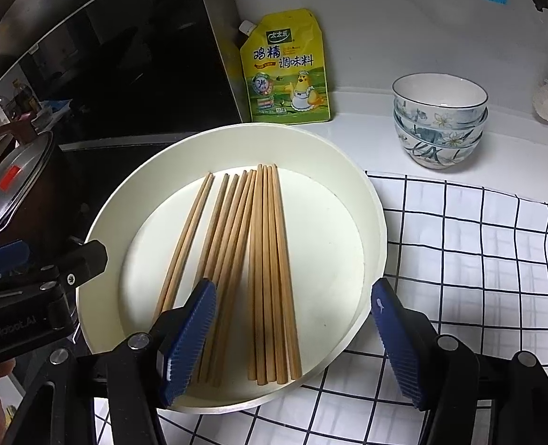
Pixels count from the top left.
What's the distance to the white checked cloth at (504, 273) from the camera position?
About 22.8cm from the camera.
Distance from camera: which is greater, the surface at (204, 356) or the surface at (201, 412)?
The farther one is the surface at (204, 356).
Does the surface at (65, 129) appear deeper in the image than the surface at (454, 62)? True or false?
True.
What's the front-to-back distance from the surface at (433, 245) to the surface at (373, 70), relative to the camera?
By about 9.7cm.
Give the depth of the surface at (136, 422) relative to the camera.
It's 5.1cm away.
